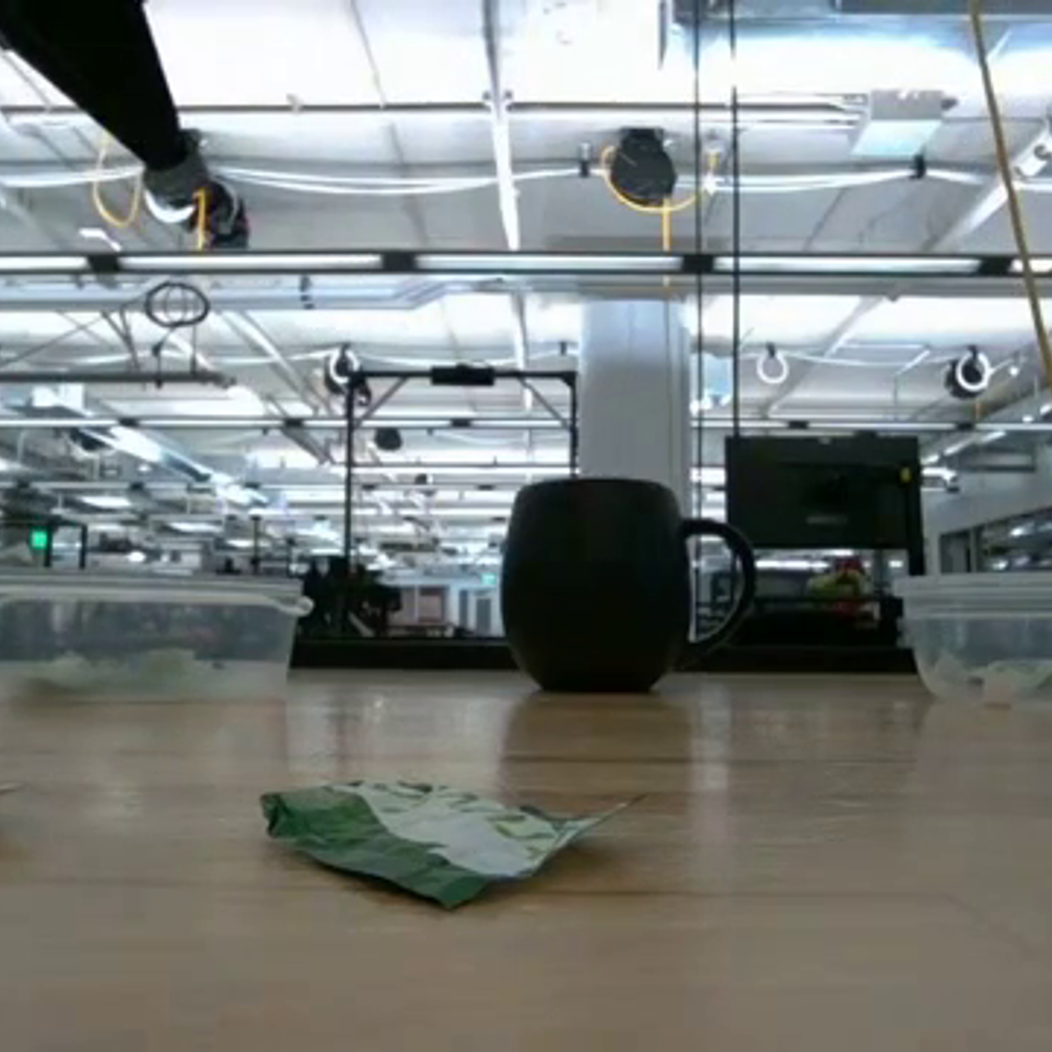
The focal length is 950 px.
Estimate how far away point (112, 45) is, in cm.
23.2
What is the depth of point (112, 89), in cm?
23.5
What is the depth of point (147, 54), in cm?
23.5
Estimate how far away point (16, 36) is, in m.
0.263
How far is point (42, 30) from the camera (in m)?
0.227
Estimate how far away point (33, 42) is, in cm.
26.4
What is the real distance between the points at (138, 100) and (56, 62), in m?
0.049
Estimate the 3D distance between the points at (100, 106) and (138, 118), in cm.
3.7
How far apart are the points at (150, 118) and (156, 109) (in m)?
0.003
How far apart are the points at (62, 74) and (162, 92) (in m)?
0.048
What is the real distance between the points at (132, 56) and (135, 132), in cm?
3.5
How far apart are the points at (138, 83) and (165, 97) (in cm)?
0.7
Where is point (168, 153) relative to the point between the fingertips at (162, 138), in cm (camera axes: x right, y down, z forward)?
-0.3, -0.1, 1.3
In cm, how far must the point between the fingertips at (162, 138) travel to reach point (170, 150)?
1.3
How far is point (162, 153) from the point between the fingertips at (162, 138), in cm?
1.3
